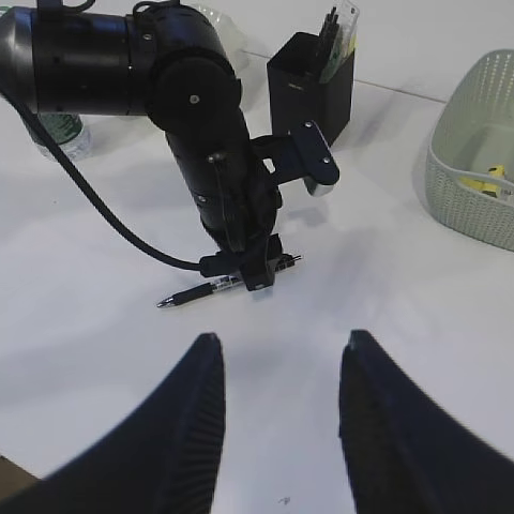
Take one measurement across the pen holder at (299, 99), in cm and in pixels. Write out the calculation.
Actual size ≈ 9.7 cm
Edge pixels: (269, 85), (351, 91)
Apparent size = √((351 − 269)² + (91 − 85)²) = 82 px
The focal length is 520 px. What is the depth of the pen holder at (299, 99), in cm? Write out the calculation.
Depth = focal length × actual size ÷ apparent size = 520 × 9.7 ÷ 82 = 61.5 cm
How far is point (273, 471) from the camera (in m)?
0.411
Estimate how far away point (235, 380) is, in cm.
45.7
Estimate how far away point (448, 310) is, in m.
0.488
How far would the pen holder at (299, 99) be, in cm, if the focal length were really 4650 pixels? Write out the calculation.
Depth = focal length × actual size ÷ apparent size = 4650 × 9.7 ÷ 82 = 550.1 cm
